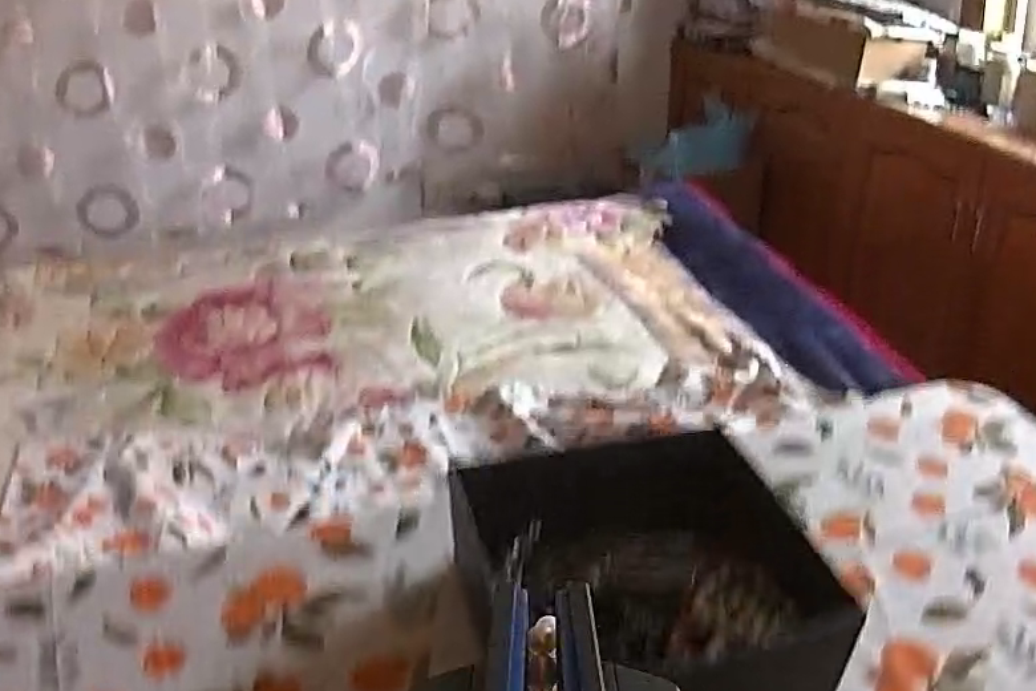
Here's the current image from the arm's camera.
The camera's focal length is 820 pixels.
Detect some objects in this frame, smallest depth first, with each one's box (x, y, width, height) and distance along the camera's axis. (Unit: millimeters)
- wooden cabinet: [838, 132, 141, 245], 1608 mm
- cardboard box: [762, 9, 169, 79], 1643 mm

